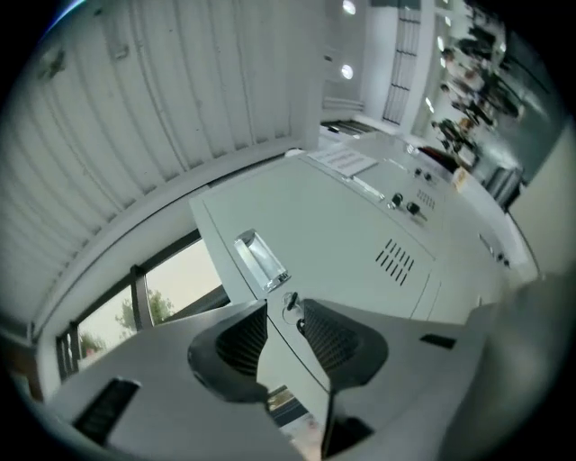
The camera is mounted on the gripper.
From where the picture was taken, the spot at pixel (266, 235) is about 9.0 inches away.
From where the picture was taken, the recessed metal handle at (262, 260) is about 8.0 inches away.
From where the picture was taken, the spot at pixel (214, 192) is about 11.8 inches away.
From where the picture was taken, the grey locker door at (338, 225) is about 9.4 inches away.
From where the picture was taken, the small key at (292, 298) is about 5.9 inches away.
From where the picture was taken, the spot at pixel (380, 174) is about 13.8 inches away.
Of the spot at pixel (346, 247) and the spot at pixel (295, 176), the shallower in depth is the spot at pixel (346, 247).
